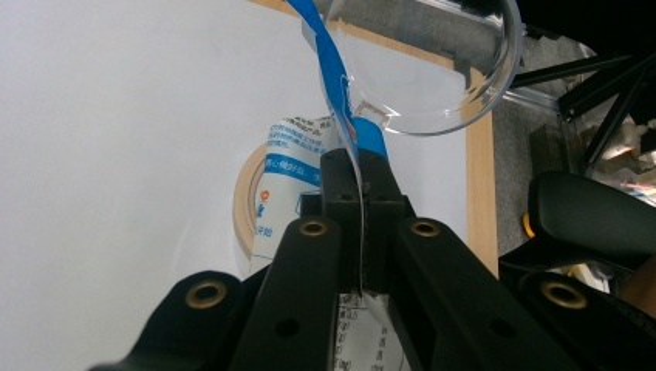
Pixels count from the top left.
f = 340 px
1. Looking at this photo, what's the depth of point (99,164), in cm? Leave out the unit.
23.1
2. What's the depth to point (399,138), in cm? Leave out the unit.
30.7
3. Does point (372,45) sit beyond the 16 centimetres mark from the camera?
yes
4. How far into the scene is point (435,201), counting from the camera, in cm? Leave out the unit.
29.1
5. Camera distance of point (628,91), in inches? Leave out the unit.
46.8
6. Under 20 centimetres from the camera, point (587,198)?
no
